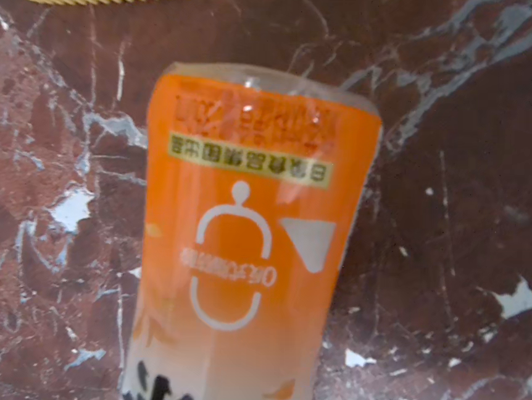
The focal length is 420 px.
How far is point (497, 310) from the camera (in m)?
0.121
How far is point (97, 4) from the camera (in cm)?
16.0
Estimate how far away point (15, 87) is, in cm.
17.5
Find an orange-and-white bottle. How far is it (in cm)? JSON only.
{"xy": [250, 231], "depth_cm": 9.0}
